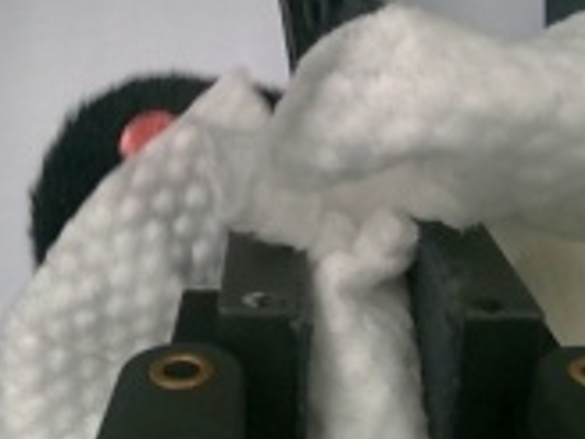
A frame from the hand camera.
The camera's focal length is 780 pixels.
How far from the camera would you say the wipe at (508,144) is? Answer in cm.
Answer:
Its depth is about 7.8 cm.
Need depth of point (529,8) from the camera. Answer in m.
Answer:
About 0.249 m from the camera.
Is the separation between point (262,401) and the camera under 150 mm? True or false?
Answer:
True
